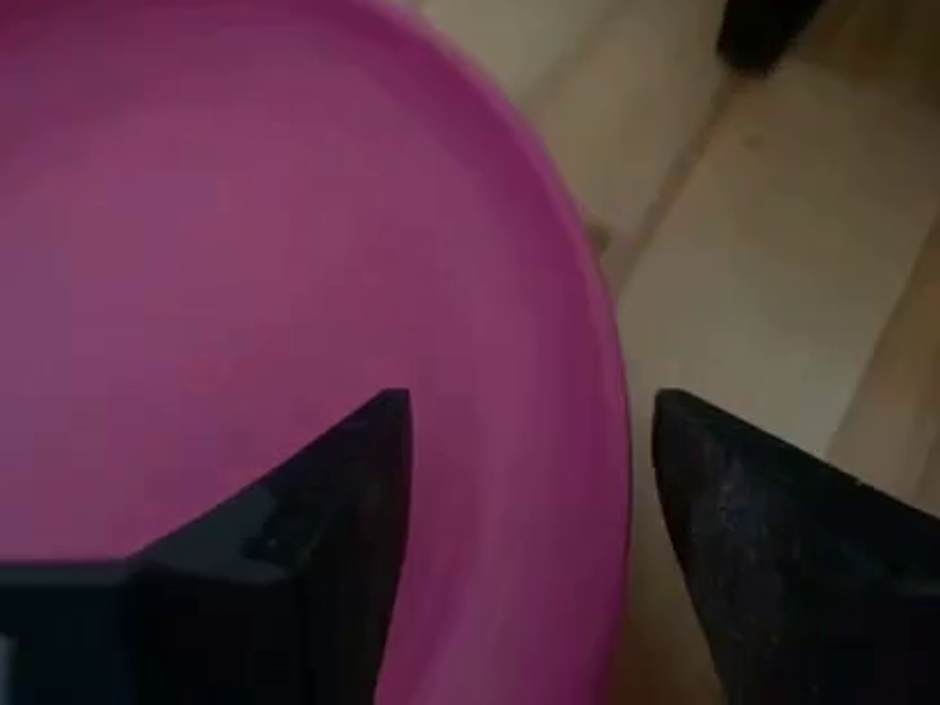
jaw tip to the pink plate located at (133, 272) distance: 3 inches
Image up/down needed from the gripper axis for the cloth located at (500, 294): no cloth in this image
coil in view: NO
